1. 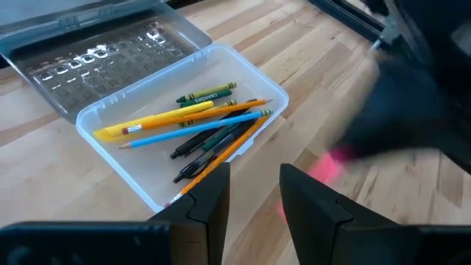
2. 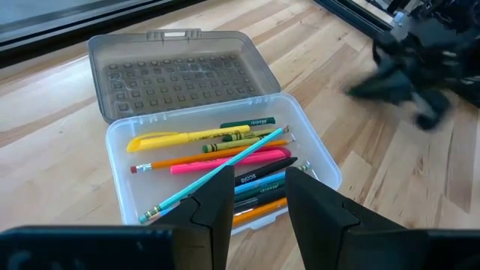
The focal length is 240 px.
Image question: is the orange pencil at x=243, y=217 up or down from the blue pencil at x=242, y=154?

down

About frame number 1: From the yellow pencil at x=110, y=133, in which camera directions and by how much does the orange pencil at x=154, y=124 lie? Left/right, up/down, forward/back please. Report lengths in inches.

1.6 inches to the right / 0.4 inches up / 0.8 inches forward

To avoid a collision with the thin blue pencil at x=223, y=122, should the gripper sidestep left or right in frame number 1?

right

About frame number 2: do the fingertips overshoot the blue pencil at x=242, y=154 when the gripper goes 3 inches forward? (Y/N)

N

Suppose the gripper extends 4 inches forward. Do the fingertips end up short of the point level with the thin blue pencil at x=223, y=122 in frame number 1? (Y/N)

Y

